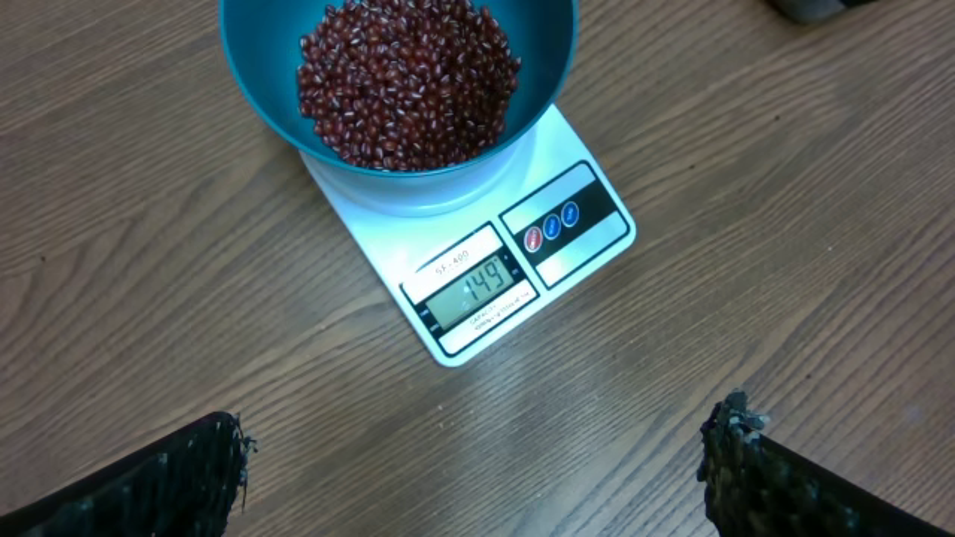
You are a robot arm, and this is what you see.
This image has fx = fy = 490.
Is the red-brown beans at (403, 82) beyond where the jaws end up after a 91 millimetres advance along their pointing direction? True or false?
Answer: True
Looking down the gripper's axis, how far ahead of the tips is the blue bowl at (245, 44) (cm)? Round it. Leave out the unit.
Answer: 18
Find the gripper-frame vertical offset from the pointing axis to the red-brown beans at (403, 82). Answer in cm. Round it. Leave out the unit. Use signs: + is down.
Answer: -5
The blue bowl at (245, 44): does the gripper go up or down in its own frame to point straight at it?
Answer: up
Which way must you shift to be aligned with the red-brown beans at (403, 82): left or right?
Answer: left
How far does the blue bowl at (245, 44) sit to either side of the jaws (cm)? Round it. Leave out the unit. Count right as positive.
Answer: -11
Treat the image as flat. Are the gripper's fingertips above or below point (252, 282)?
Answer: Below
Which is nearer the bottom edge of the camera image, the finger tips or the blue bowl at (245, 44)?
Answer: The finger tips
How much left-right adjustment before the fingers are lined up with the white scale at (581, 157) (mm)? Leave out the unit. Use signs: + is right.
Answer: +64
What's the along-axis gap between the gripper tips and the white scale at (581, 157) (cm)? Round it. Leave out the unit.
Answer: 23
